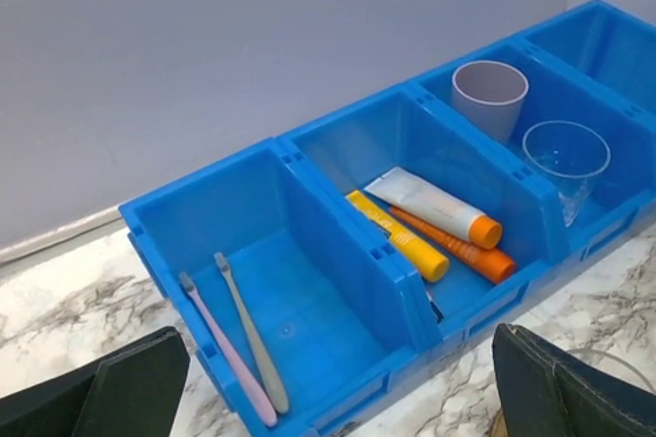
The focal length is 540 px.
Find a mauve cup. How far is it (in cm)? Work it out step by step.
Position in the image: (490, 87)
Edges: (452, 83), (518, 108)
Size in pixels = sqrt((518 - 452)^2 + (108 - 83)^2) = 71 px
True size ≈ 7.7 cm
Distance = focal length * true size / size in pixels = 540 * 7.7 / 71 = 58.6 cm
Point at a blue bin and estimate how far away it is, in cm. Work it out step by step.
Position in the image: (339, 308)
Edges: (397, 84), (520, 304)
Size in pixels = sqrt((520 - 397)^2 + (304 - 84)^2) = 252 px
True size ≈ 25.2 cm
Distance = focal length * true size / size in pixels = 540 * 25.2 / 252 = 54.0 cm
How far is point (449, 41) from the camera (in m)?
0.72
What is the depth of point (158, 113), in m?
0.56
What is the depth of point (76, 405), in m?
0.09
